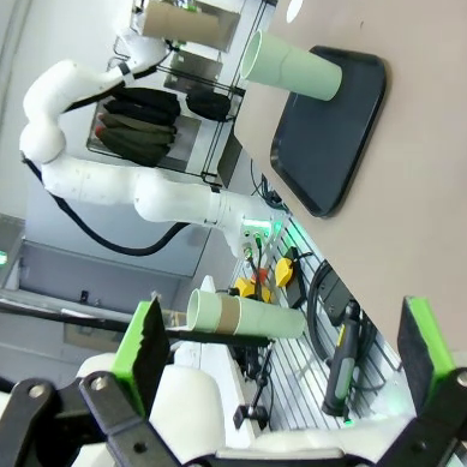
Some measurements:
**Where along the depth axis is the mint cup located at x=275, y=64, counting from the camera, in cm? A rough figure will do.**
67

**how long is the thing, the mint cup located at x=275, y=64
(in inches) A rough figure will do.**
7

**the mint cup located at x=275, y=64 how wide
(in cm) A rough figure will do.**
7

